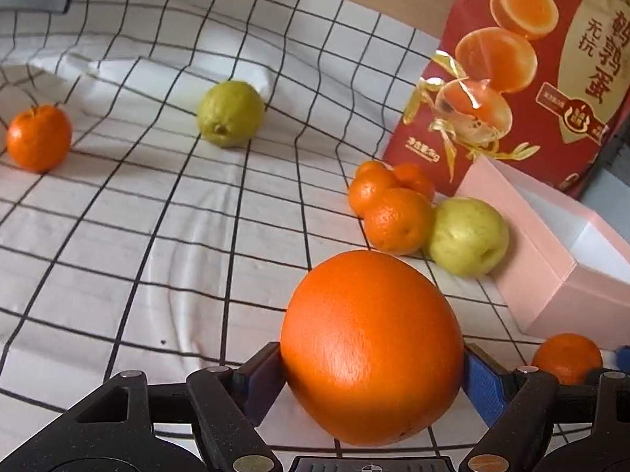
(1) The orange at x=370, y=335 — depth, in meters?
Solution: 0.111 meters
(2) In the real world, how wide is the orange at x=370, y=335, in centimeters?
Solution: 5.8 centimeters
